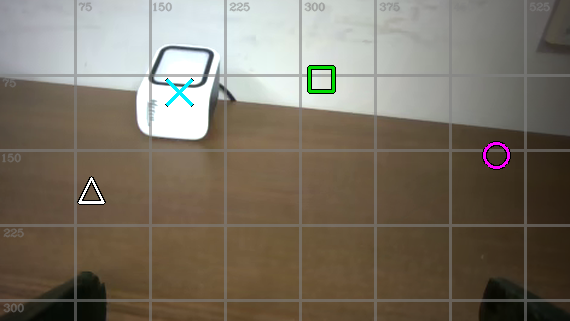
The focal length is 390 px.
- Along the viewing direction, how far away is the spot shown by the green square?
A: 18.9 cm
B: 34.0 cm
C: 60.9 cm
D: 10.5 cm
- C
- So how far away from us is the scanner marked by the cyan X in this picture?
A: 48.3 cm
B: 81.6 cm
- A
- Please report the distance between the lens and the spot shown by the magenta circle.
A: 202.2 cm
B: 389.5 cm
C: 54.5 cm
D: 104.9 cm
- C
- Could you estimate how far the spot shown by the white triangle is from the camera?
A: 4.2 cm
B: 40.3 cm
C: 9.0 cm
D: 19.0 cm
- B
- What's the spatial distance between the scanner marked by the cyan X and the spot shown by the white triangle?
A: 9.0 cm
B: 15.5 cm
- B
